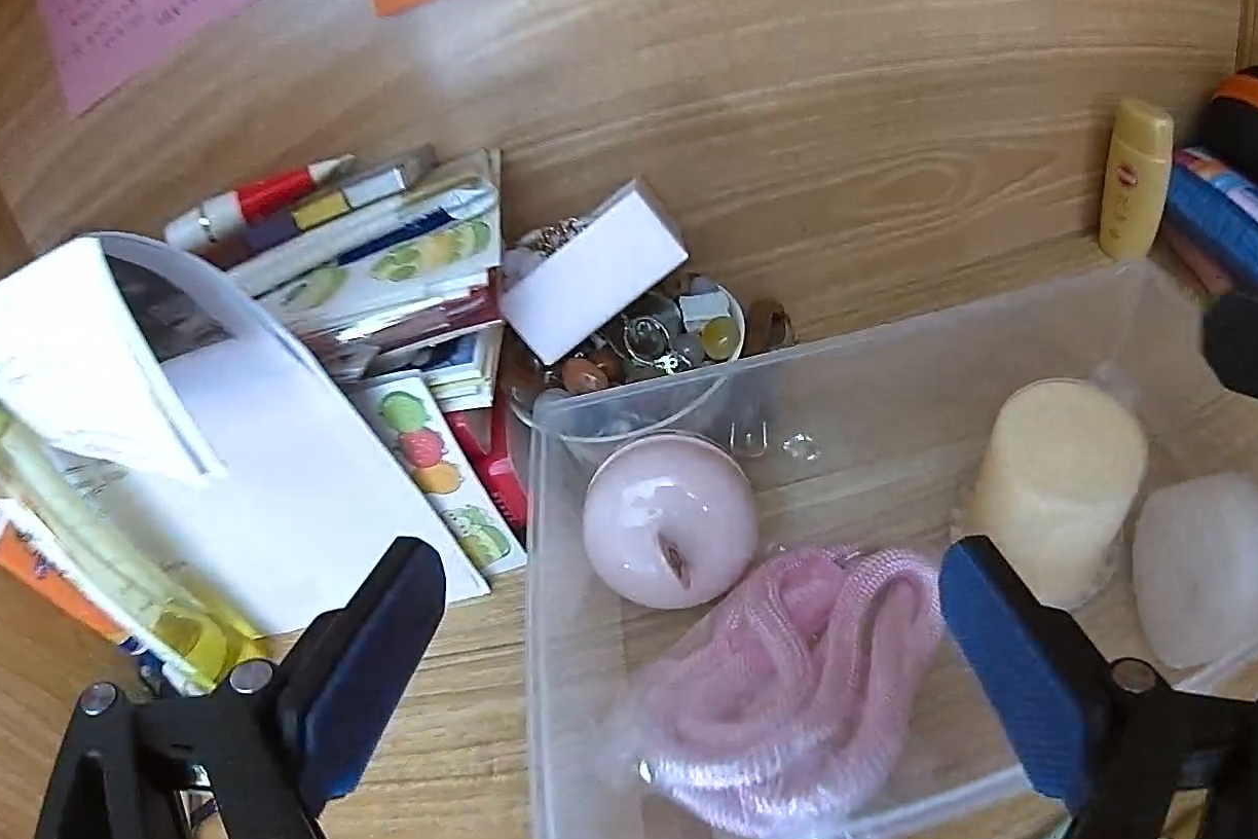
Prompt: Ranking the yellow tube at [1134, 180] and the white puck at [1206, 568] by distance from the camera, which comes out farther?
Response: The yellow tube.

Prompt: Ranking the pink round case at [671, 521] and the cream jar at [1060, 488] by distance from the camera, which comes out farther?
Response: The pink round case.

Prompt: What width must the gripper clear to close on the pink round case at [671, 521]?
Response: 5.9 cm.

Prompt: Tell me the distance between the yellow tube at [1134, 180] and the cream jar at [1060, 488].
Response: 25.0 cm.

